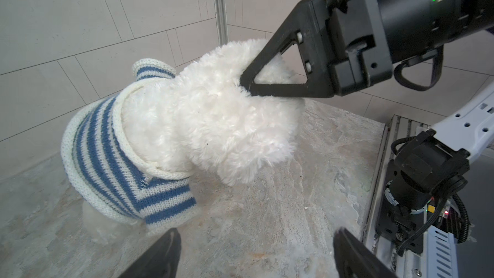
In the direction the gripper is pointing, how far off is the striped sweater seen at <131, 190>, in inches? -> 2.5 inches.
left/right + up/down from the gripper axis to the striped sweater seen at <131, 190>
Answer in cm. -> Left: 10.8 centimetres / down: 3.0 centimetres.
